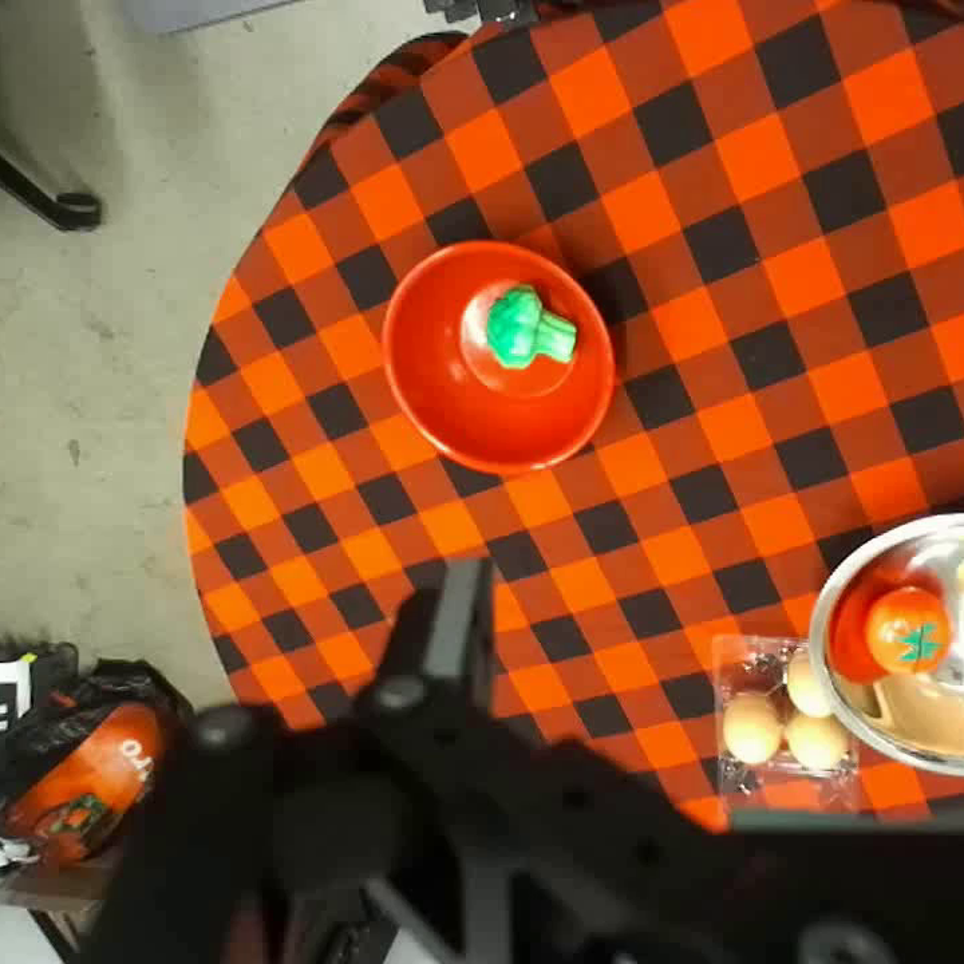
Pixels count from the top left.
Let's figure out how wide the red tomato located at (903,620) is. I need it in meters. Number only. 0.055
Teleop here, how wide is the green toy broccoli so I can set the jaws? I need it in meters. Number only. 0.054
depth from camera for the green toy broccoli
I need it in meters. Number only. 0.624
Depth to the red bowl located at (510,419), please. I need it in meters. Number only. 0.710
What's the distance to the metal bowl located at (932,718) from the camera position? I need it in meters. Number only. 0.687
